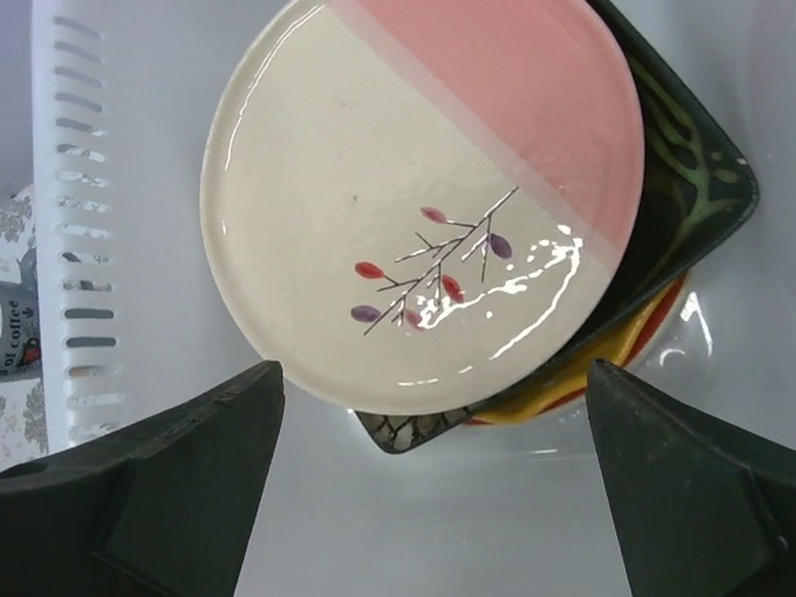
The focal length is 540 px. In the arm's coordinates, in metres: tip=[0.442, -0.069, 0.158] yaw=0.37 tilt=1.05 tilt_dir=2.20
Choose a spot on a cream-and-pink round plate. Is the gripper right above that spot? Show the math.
Cream-and-pink round plate: at (422, 176)
Where the gripper would land: (512, 374)
Offset right in the picture ≈ -0.039 m
Offset up in the picture ≈ 0.086 m
Picture right, in the arm's axes = (cos(yaw), sin(yaw)) = (cos(0.37), sin(0.37)) = (0.932, 0.362)
Picture up, in the arm's axes = (-sin(yaw), cos(yaw)) = (-0.362, 0.932)
Move = offset right × picture right + offset up × picture up = -0.039 × (0.932, 0.362) + 0.086 × (-0.362, 0.932) = (-0.067, 0.066) m
New position = tip + move = (0.442, -0.069) + (-0.067, 0.066) = (0.375, -0.003) m
Length of the move = √((-0.067)² + 0.066²) = 0.094 m
Lined up (within 0.02 m)? 0.094 ≥ 0.02, so no
